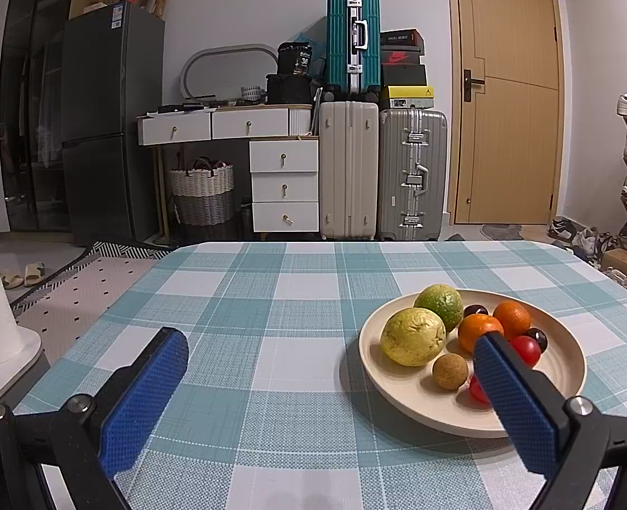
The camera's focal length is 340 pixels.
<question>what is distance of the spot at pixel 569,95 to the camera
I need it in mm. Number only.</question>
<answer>2064</answer>
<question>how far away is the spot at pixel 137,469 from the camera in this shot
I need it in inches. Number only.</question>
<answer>7.6</answer>
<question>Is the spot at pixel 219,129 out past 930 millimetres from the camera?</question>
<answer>yep</answer>
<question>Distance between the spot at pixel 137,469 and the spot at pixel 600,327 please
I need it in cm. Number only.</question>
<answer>51.9</answer>
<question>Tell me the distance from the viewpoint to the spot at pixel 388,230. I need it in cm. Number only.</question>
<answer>201.1</answer>
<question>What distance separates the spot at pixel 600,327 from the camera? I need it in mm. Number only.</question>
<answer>323</answer>
